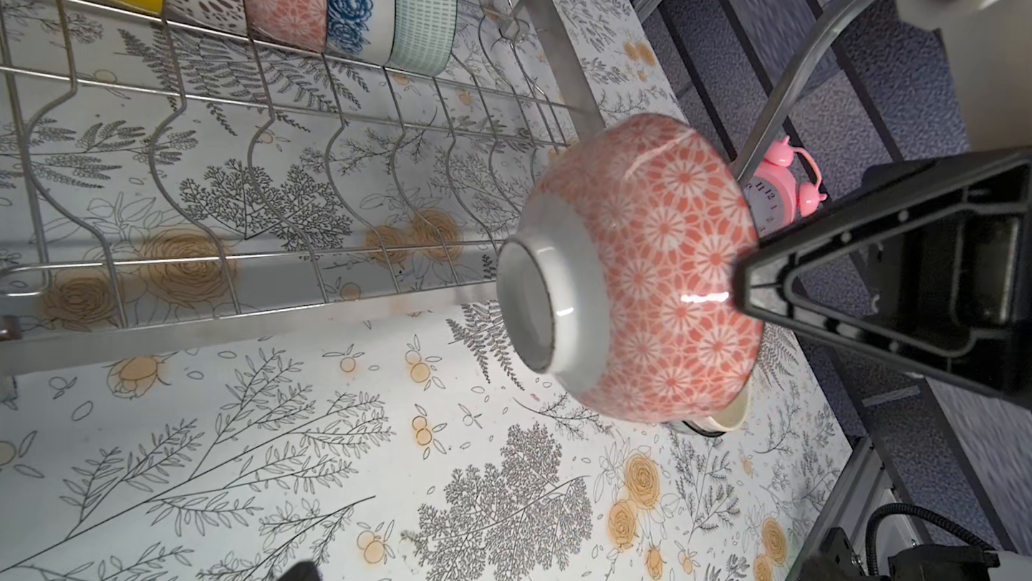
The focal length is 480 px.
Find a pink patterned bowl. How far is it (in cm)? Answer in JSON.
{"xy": [621, 316], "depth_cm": 14.7}
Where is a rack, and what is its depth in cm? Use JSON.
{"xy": [192, 229], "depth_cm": 25.0}
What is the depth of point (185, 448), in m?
0.216
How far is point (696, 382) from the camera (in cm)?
15.4
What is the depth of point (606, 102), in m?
0.574
